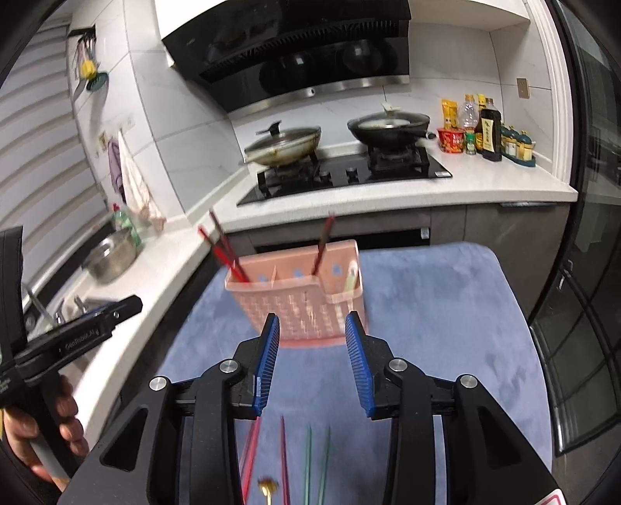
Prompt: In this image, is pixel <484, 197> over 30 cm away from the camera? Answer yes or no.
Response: yes

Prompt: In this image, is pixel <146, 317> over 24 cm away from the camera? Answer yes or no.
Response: yes

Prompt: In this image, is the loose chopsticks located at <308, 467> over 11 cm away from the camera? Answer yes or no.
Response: yes

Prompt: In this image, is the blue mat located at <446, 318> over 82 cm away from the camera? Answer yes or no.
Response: no

